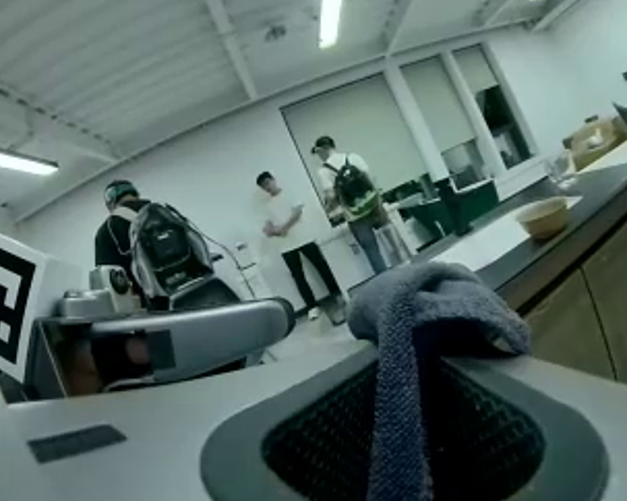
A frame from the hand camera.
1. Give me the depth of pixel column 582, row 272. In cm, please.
47.8 centimeters.
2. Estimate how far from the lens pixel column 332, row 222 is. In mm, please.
4106 millimeters.
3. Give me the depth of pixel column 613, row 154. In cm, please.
Approximately 133.5 centimeters.
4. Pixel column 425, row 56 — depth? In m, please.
Around 3.854 meters.
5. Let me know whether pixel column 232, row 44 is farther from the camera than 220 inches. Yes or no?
No.
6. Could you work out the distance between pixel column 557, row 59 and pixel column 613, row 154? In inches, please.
Around 149.3 inches.
